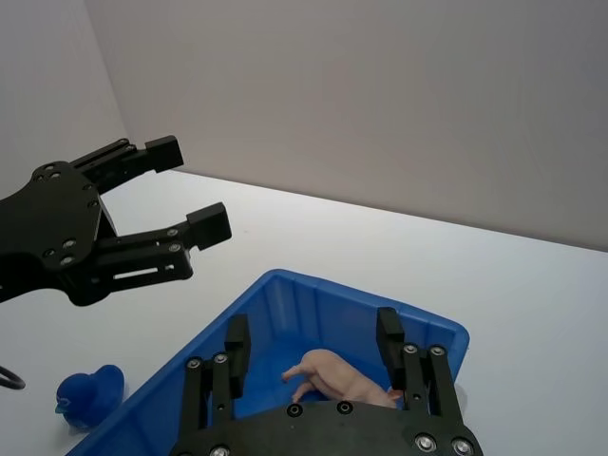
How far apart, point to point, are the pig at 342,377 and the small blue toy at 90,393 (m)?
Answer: About 0.201 m.
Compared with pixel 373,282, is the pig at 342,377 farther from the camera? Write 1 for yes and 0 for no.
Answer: 0
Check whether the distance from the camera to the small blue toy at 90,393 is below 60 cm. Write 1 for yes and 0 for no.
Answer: 1
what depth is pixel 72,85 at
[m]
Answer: About 0.707 m.
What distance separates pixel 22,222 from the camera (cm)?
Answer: About 17.0 cm.
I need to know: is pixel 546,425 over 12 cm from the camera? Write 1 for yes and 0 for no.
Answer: 1
